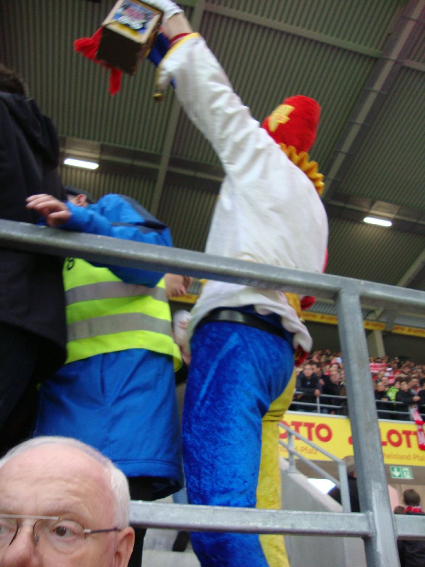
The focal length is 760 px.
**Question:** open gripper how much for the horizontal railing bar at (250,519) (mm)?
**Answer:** That'd be about 57mm.

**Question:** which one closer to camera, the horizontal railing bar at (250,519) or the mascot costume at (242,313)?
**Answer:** The horizontal railing bar is closer.

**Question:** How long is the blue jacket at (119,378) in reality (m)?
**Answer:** Somewhere around 0.840m.

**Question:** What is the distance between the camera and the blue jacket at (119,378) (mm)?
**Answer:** It's 2286mm away.

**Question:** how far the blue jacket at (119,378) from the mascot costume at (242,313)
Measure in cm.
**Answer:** ~41.9cm

